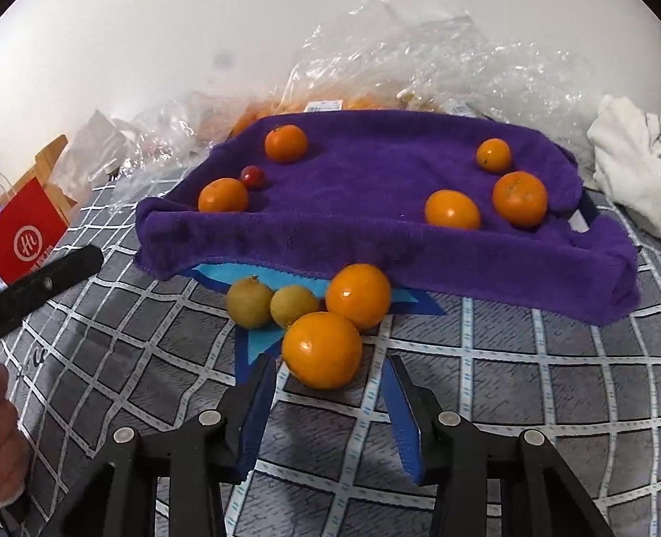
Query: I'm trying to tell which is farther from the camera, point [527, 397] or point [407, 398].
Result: point [527, 397]
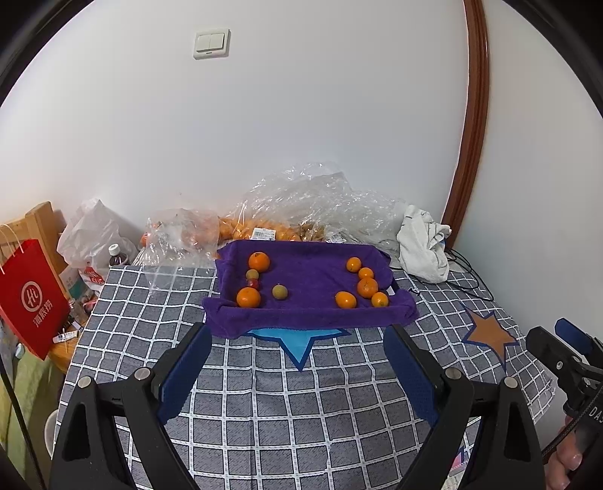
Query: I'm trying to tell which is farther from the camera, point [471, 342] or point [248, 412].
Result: point [471, 342]
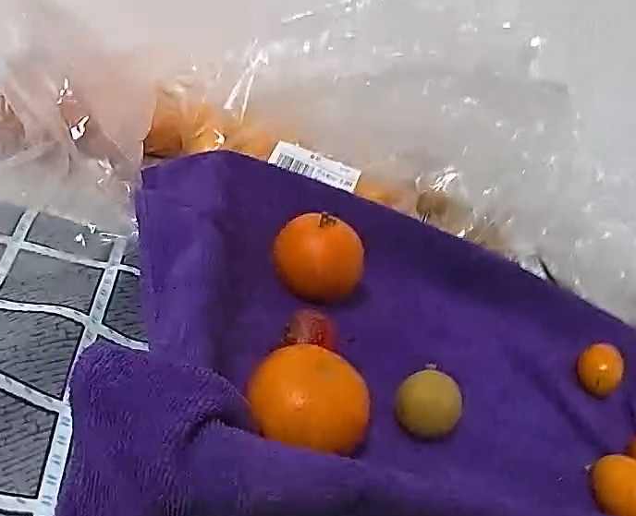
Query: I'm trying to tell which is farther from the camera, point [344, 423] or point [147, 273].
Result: point [147, 273]
